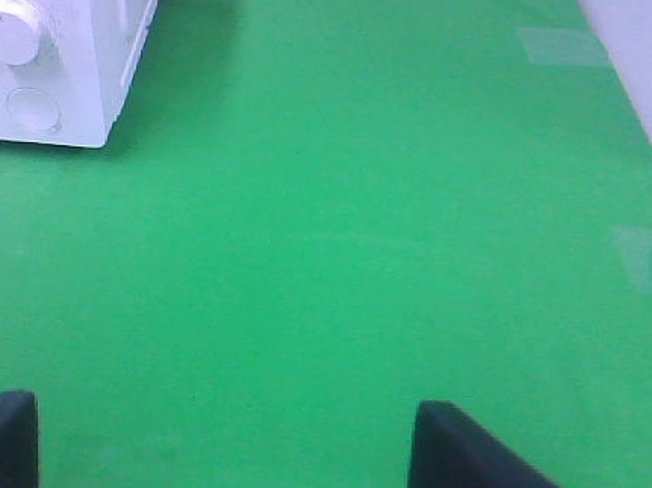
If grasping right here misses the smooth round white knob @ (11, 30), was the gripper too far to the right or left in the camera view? right
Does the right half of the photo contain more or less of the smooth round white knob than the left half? less
